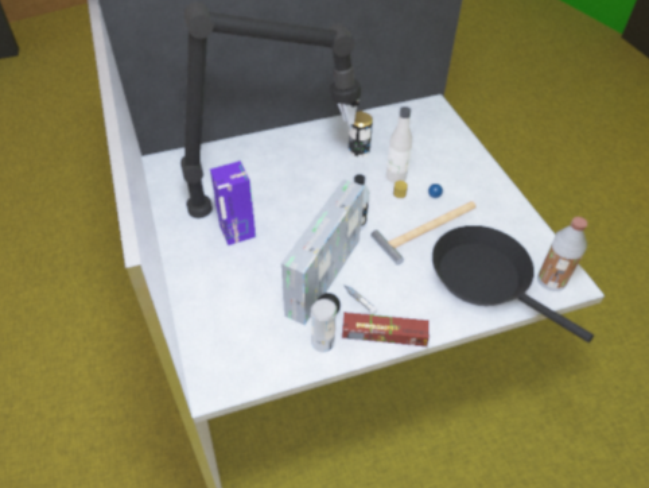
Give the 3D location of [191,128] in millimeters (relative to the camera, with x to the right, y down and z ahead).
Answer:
(-309, -268, 1365)

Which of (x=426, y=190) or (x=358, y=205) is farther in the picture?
(x=426, y=190)

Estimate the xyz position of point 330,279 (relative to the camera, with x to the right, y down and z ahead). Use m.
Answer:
(0.014, 0.084, 1.410)

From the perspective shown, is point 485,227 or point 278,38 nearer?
point 278,38

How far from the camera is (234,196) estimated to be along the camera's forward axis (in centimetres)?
139.4

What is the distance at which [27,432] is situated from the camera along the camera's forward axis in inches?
75.27

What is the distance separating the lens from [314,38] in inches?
51.22

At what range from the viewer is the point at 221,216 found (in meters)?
1.450

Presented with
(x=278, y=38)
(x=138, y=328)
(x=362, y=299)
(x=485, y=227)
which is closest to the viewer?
(x=278, y=38)

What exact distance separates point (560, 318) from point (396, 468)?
81.8 centimetres

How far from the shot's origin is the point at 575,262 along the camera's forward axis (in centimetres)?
135.3

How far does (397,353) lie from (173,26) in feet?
3.186

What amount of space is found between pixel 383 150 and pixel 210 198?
0.536 metres

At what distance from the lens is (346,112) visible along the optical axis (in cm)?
147.4

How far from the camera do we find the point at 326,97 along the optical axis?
1801 mm

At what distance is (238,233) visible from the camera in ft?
4.901

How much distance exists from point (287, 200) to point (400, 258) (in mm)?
363
